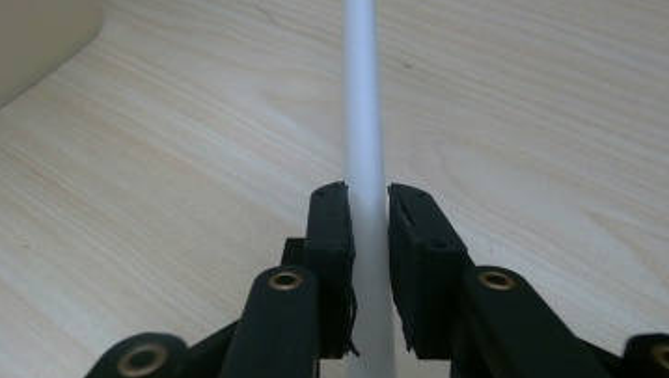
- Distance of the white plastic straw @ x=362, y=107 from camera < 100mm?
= nope
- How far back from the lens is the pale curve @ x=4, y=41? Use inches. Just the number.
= 7.7
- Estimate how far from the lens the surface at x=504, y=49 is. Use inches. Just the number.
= 8.9
